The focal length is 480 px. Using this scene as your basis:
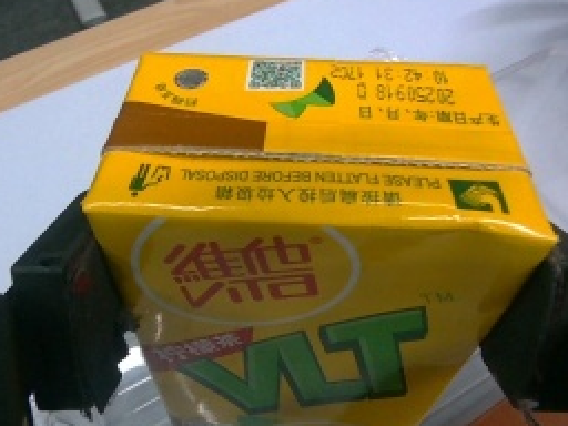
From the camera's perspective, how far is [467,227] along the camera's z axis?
0.071m

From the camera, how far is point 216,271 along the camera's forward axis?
79 mm

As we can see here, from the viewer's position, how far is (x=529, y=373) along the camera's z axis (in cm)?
8.0

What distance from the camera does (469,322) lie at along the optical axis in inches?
3.47

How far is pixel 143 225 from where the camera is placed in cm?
7.2

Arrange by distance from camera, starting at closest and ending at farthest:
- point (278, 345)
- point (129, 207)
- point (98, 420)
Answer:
point (129, 207) < point (278, 345) < point (98, 420)

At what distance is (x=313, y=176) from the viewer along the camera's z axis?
0.074 m

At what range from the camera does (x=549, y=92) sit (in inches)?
12.50

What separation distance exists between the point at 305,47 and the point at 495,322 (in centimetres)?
28.4

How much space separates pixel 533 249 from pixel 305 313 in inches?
1.49

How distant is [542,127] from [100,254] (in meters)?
0.298

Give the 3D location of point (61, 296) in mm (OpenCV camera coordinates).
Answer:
(-32, 12, 67)

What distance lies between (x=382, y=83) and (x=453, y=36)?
0.293 m

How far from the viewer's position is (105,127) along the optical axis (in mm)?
295

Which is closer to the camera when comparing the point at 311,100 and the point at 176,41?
the point at 311,100

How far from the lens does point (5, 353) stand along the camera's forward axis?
57mm

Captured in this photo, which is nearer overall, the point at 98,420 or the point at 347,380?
the point at 347,380

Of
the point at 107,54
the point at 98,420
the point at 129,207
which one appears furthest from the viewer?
the point at 107,54

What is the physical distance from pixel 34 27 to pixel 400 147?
1494mm

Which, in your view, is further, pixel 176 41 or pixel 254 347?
pixel 176 41

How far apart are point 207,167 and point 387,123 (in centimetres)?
3.1

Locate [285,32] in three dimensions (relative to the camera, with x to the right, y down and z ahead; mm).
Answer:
(0, -131, 345)

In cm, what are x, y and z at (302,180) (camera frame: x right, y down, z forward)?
(0.3, -0.5, 7.4)
